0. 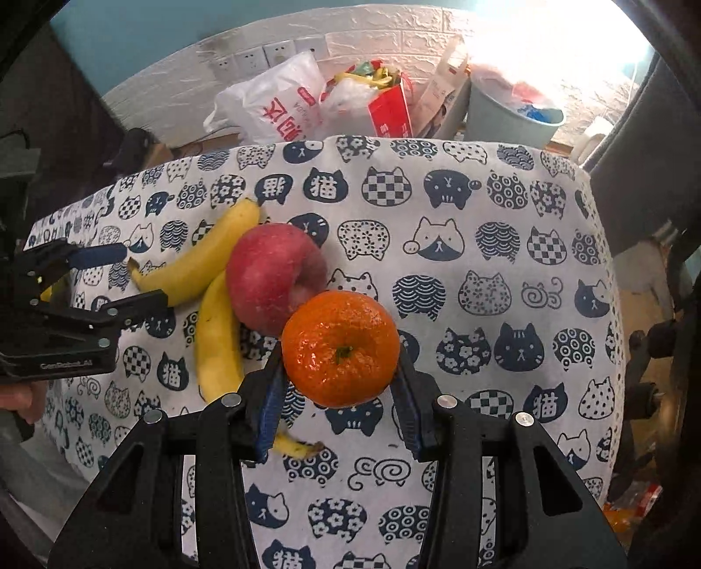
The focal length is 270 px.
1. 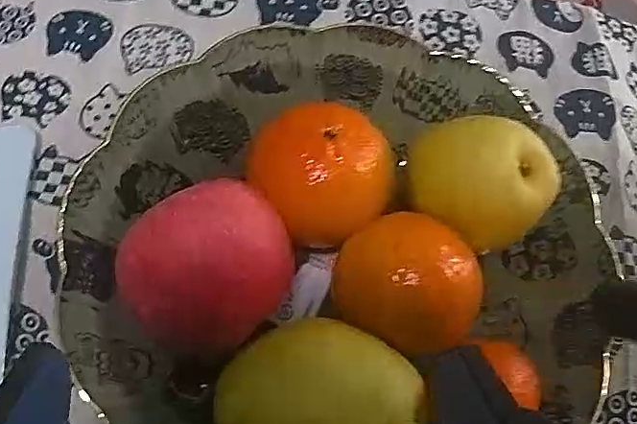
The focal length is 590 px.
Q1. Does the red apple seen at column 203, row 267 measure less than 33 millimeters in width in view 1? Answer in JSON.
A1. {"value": false}

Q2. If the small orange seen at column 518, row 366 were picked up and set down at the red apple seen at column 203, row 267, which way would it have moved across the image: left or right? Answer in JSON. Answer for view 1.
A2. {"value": "left"}

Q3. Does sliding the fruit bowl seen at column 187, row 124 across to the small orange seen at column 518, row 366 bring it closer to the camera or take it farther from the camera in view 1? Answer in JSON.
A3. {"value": "closer"}

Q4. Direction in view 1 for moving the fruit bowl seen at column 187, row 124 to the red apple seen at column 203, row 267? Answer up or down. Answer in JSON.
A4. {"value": "down"}

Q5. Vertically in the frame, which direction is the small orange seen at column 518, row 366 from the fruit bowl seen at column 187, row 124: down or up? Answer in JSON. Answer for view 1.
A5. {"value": "down"}

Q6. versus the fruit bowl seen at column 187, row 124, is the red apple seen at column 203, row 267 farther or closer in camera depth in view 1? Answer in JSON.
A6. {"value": "closer"}

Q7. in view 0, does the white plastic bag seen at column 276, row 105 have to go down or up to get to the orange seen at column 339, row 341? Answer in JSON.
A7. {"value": "down"}

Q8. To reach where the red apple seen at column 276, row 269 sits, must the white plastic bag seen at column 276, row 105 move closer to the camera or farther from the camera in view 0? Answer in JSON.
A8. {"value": "closer"}

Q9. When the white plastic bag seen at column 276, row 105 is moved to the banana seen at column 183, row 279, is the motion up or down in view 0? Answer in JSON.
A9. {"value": "down"}

